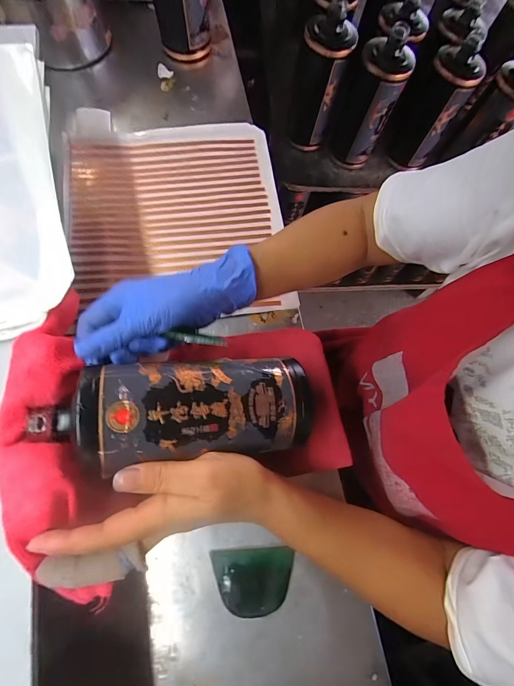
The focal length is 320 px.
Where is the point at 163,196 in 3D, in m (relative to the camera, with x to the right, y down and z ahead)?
(-0.128, -0.199, 0.442)

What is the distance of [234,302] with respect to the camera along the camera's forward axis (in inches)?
11.31

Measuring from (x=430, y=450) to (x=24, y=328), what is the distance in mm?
331

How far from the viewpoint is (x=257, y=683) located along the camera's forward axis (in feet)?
0.954

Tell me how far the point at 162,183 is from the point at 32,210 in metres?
0.209

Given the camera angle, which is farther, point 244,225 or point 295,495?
point 244,225

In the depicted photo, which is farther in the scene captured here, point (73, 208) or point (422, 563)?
point (73, 208)

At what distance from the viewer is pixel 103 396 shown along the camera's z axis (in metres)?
0.208

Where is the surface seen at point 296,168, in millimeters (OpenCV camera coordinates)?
(73, -323, 599)

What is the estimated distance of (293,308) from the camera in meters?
0.402

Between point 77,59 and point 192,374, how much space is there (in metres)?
0.577

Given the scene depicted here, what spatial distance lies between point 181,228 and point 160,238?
0.101 feet

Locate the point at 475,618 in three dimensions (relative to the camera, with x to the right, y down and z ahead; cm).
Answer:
(15.1, 19.0, 21.8)

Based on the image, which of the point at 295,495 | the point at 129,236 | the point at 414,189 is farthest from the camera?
the point at 129,236

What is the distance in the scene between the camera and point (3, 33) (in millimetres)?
355

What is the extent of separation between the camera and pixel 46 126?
313mm

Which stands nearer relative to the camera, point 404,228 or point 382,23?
point 404,228

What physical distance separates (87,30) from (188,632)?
78.5 centimetres

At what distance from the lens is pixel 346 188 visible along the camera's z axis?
1.988 feet

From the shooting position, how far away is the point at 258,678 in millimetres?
292

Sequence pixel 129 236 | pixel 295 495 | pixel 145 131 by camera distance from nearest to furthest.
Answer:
pixel 295 495
pixel 129 236
pixel 145 131

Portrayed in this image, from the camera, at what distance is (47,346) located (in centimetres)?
23.1

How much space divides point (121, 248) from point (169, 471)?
1.033ft
